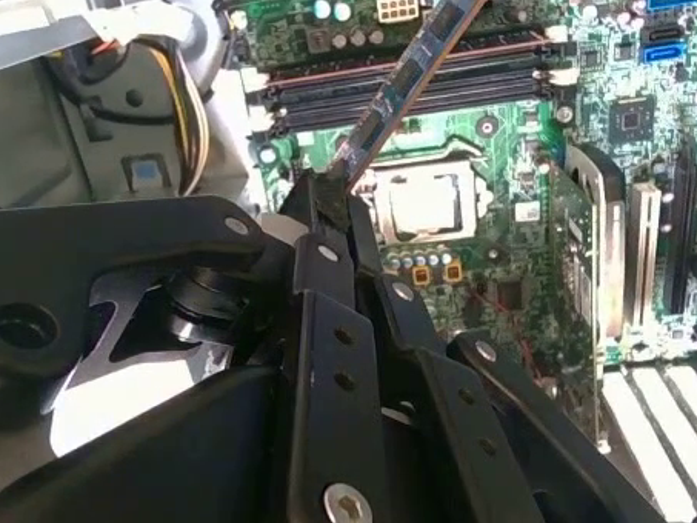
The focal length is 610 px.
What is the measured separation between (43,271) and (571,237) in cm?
27.5

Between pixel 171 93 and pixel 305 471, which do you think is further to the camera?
pixel 171 93

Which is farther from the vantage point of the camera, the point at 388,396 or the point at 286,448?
the point at 388,396

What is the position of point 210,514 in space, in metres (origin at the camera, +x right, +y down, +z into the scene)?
(-0.014, 0.026, 0.063)

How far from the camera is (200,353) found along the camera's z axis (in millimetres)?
107

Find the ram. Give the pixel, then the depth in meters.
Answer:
(420, 54), 0.156 meters

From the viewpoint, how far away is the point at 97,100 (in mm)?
334

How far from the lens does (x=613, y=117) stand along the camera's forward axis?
12.52 inches

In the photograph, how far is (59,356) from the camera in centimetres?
6.6

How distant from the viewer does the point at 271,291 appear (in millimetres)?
111

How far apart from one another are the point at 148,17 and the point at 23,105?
3.30 inches

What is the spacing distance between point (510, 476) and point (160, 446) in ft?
0.14

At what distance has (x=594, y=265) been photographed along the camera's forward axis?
0.28 meters

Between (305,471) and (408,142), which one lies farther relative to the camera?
(408,142)

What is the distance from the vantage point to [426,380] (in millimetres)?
93

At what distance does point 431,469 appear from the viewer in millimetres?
83

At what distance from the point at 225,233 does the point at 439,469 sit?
0.05 m

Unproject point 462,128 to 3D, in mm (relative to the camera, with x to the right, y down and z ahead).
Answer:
(60, -71, 325)

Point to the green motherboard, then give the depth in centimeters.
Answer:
(619, 116), 31.8 centimeters
